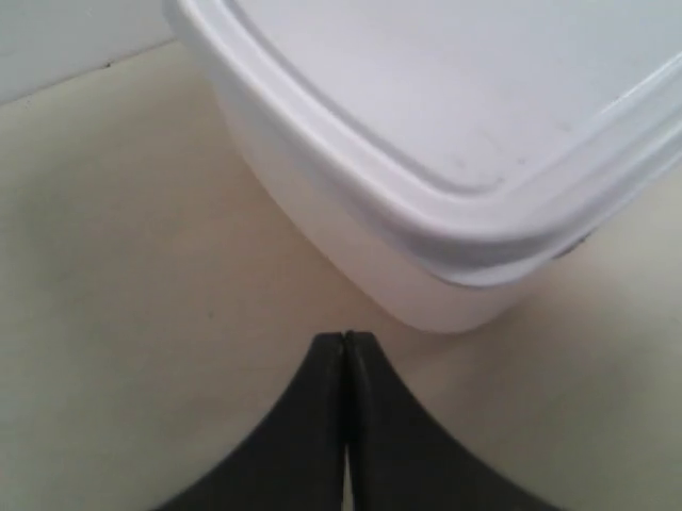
The photo places the wall @ (54,43) at a depth of 8.5 inches.
The range from the camera to the spot at pixel (17,401) is 6.1 inches.
The spot at pixel (339,309) sits 6.6 inches from the camera.
